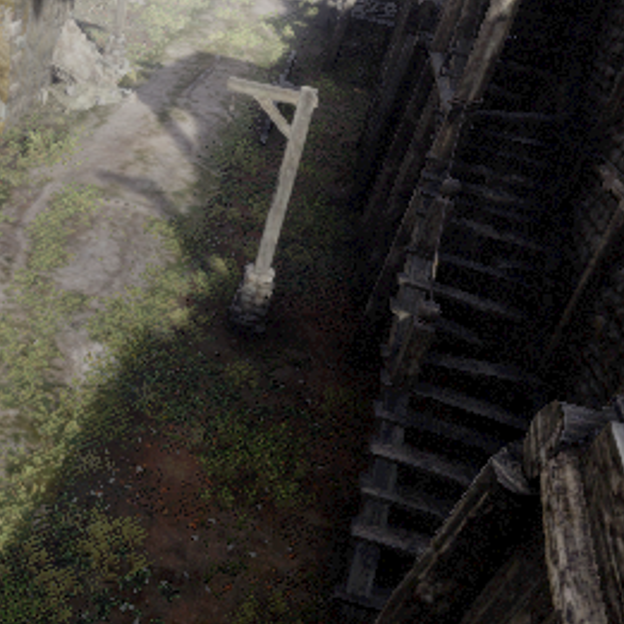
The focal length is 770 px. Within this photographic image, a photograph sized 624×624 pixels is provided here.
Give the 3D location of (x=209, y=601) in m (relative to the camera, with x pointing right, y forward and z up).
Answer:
(-1.35, 9.69, -3.55)

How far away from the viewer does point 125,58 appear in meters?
25.9

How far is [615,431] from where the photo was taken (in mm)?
4846

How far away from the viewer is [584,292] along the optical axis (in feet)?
36.1

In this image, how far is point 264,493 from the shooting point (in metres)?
11.5

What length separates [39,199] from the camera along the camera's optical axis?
17.0 meters

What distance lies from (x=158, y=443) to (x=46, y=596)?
338cm

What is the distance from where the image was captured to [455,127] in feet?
41.5

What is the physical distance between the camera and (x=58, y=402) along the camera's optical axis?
1166cm

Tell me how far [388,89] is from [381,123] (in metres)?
0.86

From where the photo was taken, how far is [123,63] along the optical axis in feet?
84.5

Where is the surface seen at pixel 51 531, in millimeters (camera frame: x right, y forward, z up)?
(-3411, 9700, -2831)

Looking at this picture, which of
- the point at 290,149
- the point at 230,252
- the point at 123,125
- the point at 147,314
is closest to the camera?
the point at 290,149

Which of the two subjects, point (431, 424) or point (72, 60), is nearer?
point (431, 424)

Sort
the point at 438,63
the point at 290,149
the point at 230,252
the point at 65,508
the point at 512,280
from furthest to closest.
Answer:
the point at 230,252 → the point at 438,63 → the point at 290,149 → the point at 512,280 → the point at 65,508

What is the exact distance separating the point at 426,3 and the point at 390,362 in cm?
1123

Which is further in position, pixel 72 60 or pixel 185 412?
pixel 72 60

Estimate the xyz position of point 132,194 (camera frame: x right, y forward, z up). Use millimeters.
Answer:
(-4514, 18358, 2927)

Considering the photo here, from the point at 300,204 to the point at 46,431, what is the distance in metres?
10.6

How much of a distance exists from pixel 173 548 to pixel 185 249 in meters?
8.28

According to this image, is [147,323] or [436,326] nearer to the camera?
[436,326]

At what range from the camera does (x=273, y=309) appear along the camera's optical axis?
1603 cm

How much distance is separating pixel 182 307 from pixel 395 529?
6.57 meters
